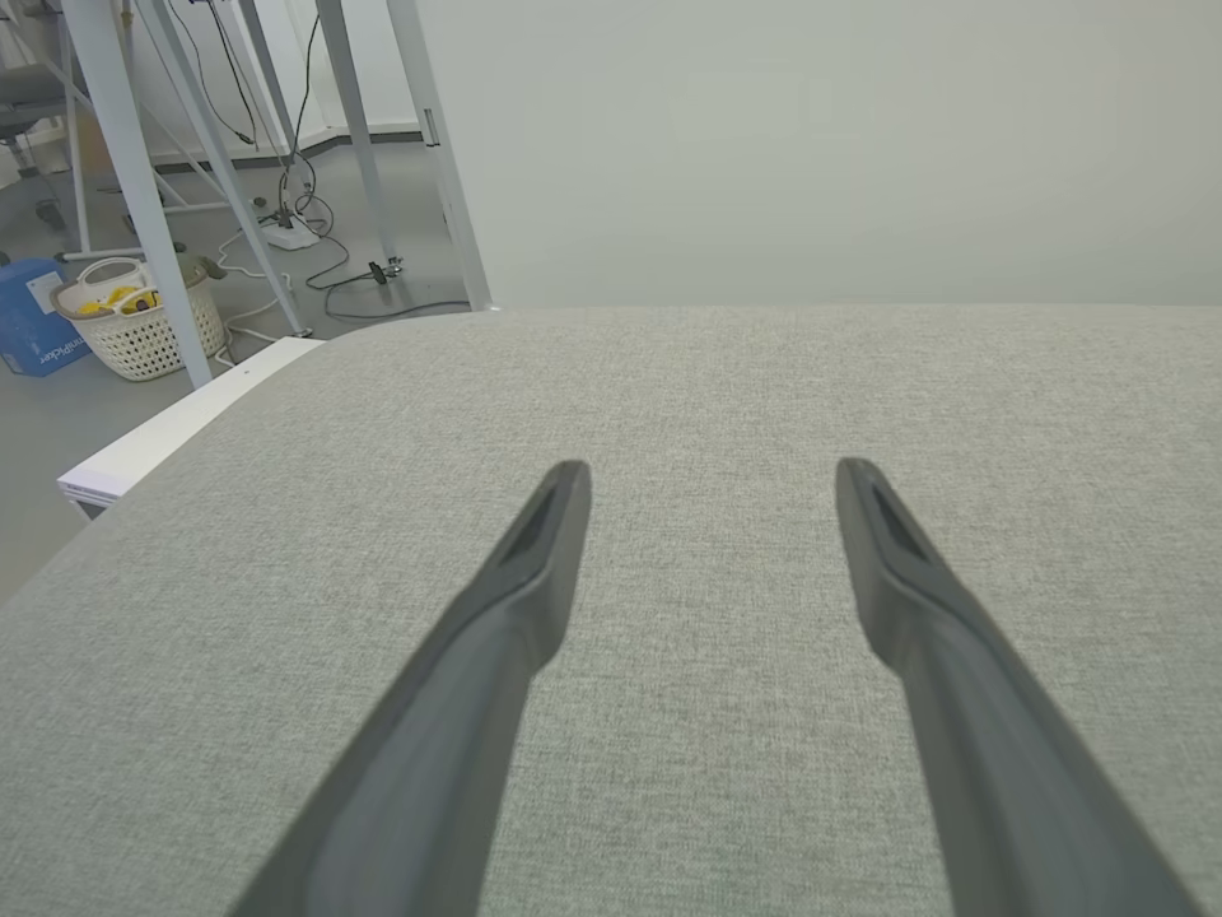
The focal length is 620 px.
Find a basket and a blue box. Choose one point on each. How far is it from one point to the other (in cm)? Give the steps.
Basket: pixel (140, 317), depth ≈ 108.2 cm
Blue box: pixel (13, 331), depth ≈ 113.9 cm
Difference in the image plane ≈ 32.5 cm
Depth difference = 113.9 - 108.2 = 5.7 cm
Straight-line distance = √(difference in the image plane² + depth difference²) = √(32.5² + 5.7²) = 33.0 cm
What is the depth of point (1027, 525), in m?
0.233
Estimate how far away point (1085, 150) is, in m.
0.531
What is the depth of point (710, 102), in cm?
55.9
